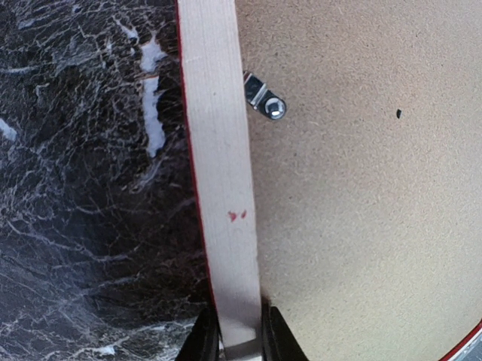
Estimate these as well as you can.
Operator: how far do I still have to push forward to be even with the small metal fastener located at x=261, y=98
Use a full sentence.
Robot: The fingertips would draw even with the small metal fastener located at x=261, y=98 after a forward move of 1.7 cm.
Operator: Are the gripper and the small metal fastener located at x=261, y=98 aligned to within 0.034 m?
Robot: nope
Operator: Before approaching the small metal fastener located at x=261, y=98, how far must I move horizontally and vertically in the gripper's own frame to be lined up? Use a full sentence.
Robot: Aligning the claw with the small metal fastener located at x=261, y=98 in the tool frame takes 0.6 cm to the right and 7.9 cm up.
